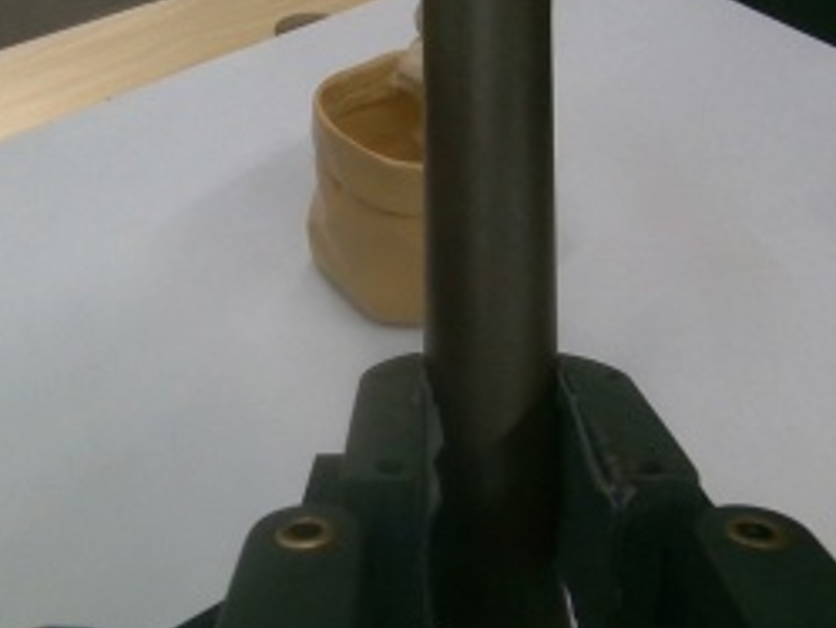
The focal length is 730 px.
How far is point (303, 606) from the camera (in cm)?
6.1
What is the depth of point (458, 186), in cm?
8.3
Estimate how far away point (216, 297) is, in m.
0.28
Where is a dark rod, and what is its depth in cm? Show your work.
Position in the image: (491, 324)
Opposite edges: (428, 258), (552, 258)
Span in pixels = 552 − 428 = 124 px
Real span ≈ 1.4 cm
Distance = focal length × real span / span in pixels = 730 × 1.4 / 124 = 8.2 cm
